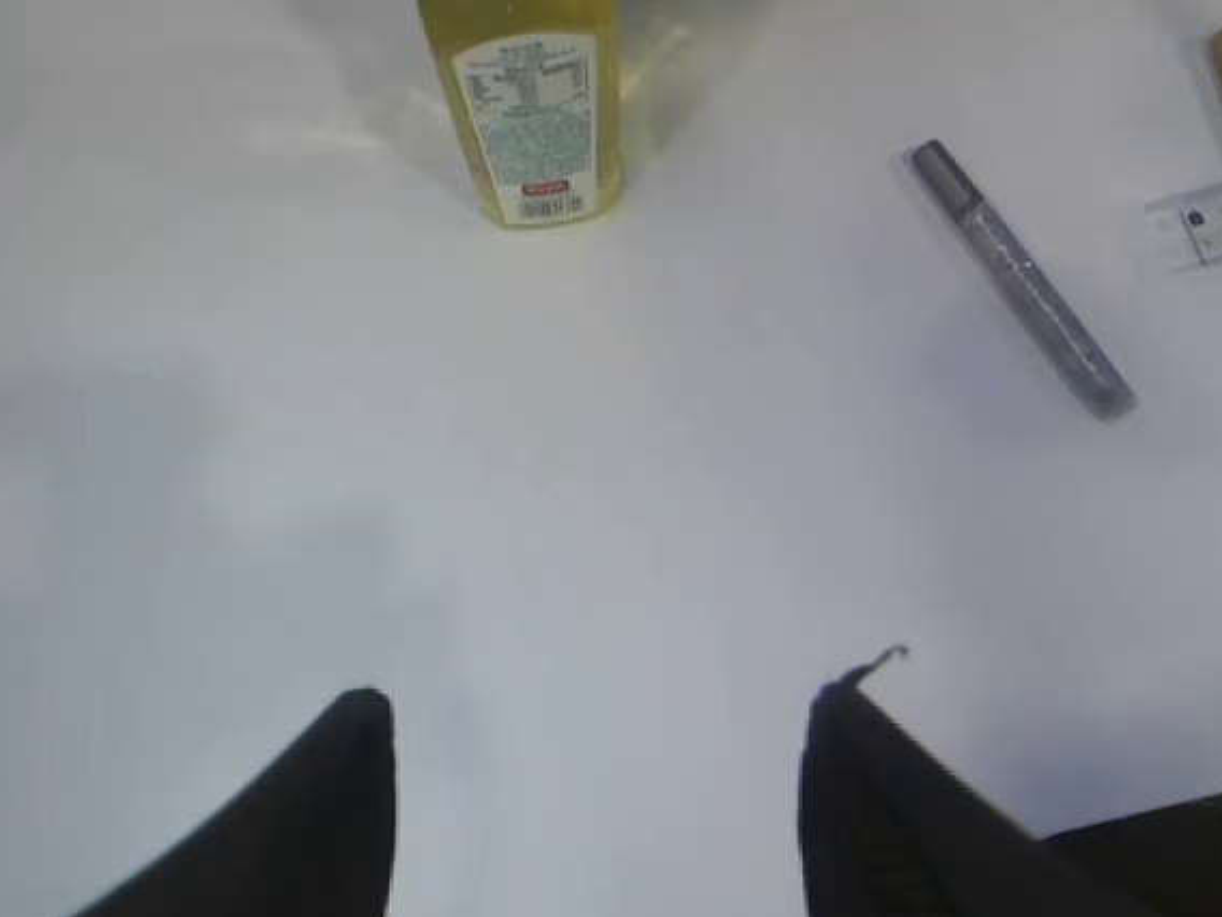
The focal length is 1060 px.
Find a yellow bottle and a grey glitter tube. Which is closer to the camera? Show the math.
Yellow bottle: at (526, 65), depth ≈ 31.6 cm
Grey glitter tube: at (1066, 343), depth ≈ 40.1 cm
Compare the depths: 31.6 < 40.1
Closer to the camera: yellow bottle
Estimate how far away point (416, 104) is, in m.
0.441
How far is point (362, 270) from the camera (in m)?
0.428
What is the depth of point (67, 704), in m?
0.398
